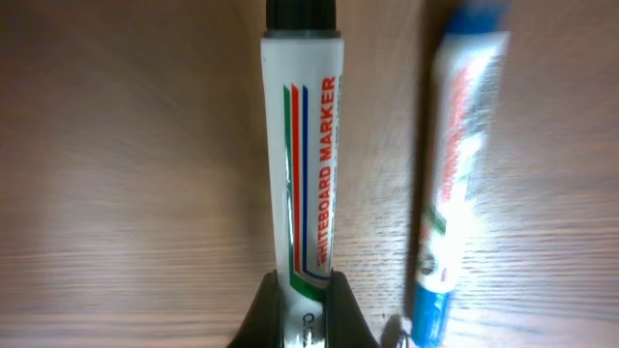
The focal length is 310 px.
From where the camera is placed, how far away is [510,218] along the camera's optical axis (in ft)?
0.415

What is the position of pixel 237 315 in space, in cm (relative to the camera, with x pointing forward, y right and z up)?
(15.5, -3.4, -7.1)

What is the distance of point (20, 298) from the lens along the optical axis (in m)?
0.153

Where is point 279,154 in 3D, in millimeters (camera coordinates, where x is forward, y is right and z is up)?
(66, -6, 4)

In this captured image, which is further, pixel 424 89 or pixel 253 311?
pixel 424 89

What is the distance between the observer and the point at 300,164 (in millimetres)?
66

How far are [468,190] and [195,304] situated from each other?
13.1 cm

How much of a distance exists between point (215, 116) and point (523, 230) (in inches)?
5.14

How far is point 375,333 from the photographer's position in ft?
0.519

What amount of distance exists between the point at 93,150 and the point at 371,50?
0.349 ft

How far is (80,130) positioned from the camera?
0.113 metres

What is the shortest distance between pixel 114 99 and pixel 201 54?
36mm

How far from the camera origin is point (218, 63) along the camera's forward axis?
10.1 cm

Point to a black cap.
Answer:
[302,14]

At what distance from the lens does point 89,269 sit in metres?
0.143

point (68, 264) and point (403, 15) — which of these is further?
point (68, 264)

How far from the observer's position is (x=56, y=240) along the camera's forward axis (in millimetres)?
136

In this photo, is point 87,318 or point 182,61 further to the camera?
point 87,318

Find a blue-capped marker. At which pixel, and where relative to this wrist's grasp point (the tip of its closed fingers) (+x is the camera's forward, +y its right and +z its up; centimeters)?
(450, 174), offset (0.6, 4.7, 3.4)
